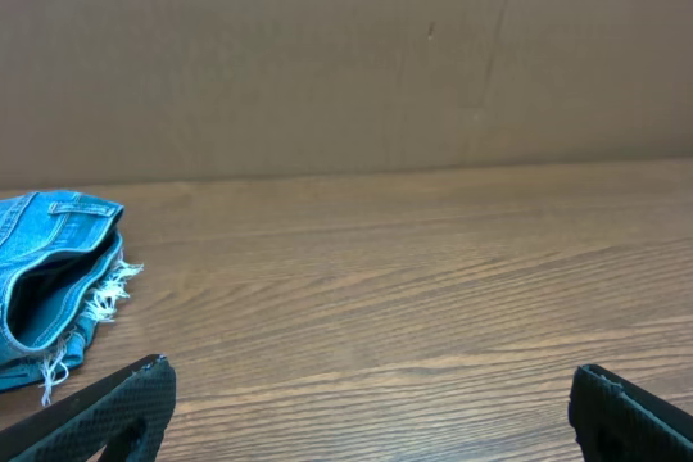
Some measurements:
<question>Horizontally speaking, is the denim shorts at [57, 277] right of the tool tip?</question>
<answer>No.</answer>
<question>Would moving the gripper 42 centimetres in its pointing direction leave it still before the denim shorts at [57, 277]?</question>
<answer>No.</answer>
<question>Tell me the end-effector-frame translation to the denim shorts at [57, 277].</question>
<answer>Left by 24.4 centimetres / down by 9.8 centimetres / forward by 19.7 centimetres.</answer>
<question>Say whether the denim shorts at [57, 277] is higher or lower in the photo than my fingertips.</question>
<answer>Higher.</answer>
